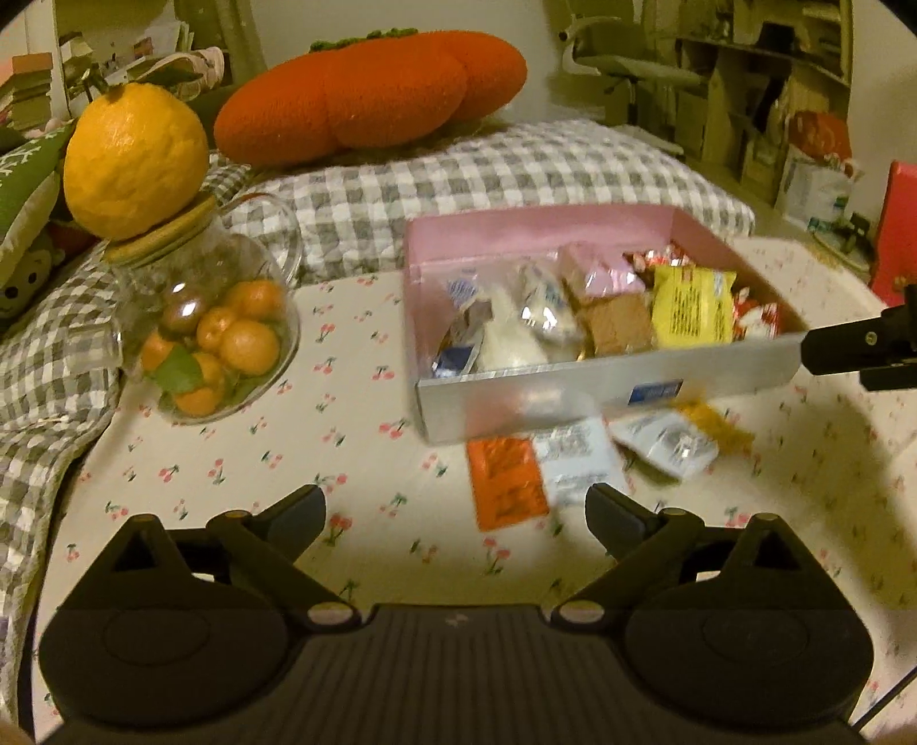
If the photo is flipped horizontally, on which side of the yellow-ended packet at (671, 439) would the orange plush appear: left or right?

right

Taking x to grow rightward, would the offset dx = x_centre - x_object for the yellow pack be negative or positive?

negative

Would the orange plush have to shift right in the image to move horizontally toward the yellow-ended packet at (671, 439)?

yes

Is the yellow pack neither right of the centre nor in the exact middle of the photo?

no

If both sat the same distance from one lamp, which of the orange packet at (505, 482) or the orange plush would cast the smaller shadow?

the orange packet

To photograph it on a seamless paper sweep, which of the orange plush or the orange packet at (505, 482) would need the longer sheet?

the orange plush

